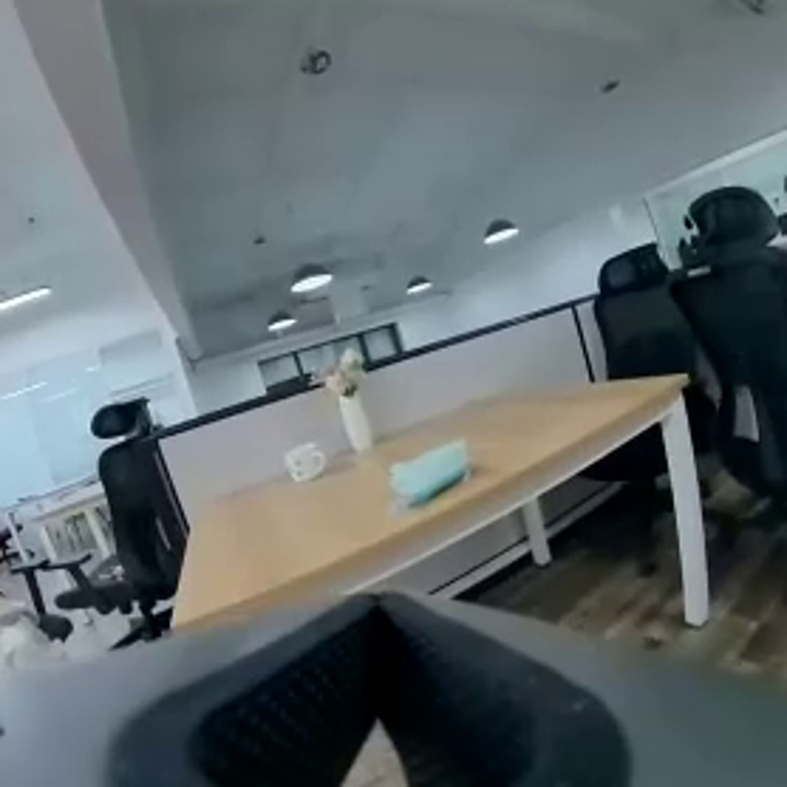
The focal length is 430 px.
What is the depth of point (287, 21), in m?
2.405
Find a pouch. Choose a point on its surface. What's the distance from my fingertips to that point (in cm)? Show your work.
Where the fingertips would meet: at (351, 585), depth ≈ 10.7 cm
Pouch: at (431, 477), depth ≈ 74.0 cm
Forward = object depth − fingertip depth = 74.0 − 10.7 = 63.3 cm
Right of the fingertips ≈ 10.2 cm
Down from the fingertips ≈ 11.0 cm
Distance = √(forward² + right² + down²) = √(63.3² + 10.2² + 11.0²) = 65.1 cm
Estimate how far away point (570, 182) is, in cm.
535.2
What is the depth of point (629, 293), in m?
1.639
